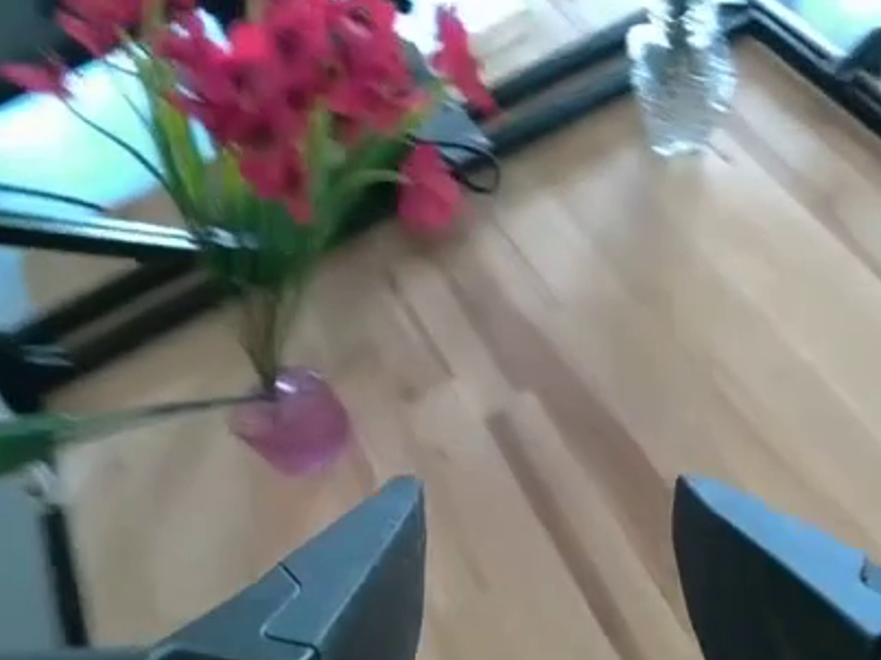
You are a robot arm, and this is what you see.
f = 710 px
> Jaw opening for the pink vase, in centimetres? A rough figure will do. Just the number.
7
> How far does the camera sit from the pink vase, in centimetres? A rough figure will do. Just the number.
48
